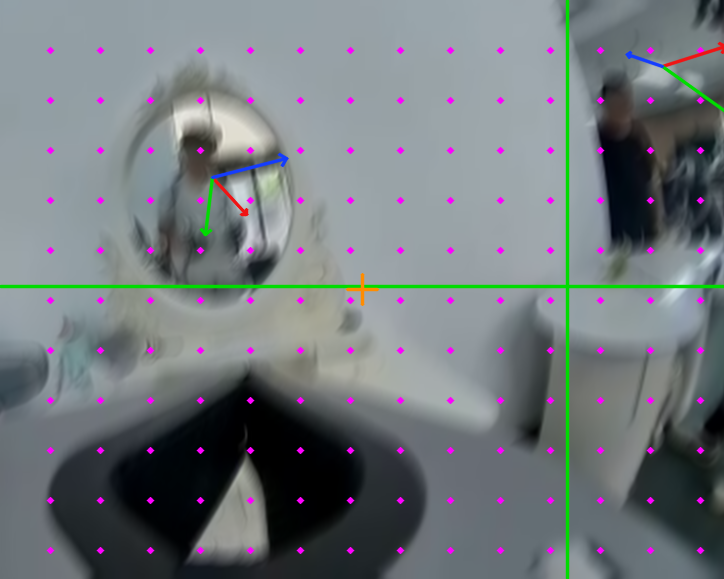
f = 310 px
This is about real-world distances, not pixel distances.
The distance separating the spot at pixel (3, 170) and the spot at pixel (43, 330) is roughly 49.4 centimeters.
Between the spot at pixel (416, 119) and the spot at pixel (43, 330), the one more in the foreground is the spot at pixel (43, 330).
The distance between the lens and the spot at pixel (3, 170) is 42.6 centimeters.
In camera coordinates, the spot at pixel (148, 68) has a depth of 54.9 centimeters.
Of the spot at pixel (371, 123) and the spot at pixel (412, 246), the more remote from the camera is the spot at pixel (412, 246).
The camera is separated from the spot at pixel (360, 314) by 94.6 centimeters.
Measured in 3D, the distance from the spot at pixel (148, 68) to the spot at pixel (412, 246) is 93.7 centimeters.
